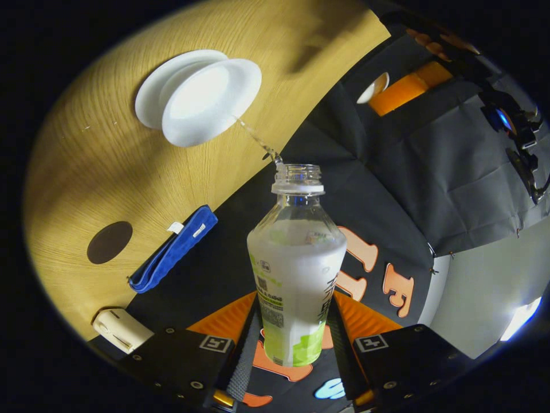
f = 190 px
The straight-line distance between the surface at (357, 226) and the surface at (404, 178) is 40.9 centimetres.
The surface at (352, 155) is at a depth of 81.5 centimetres.
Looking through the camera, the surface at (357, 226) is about 69.7 centimetres away.
